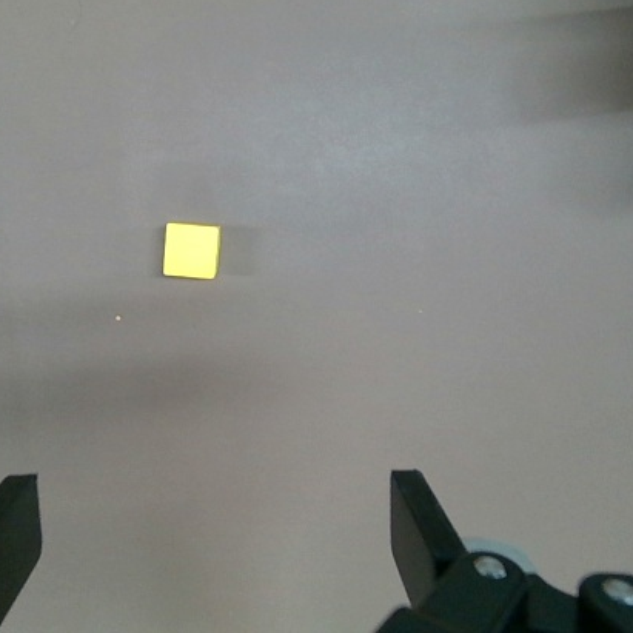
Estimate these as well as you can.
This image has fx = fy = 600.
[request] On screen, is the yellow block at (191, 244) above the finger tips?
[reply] yes
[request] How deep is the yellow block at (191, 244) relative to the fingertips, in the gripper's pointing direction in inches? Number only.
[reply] 15.3
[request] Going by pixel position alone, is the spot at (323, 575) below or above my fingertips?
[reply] below
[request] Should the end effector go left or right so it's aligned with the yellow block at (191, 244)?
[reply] left
